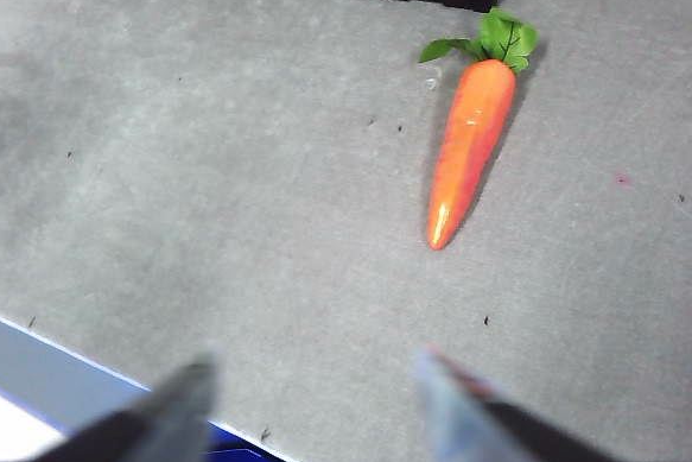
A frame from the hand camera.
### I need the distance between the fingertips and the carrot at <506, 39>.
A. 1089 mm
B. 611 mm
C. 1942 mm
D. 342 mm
D

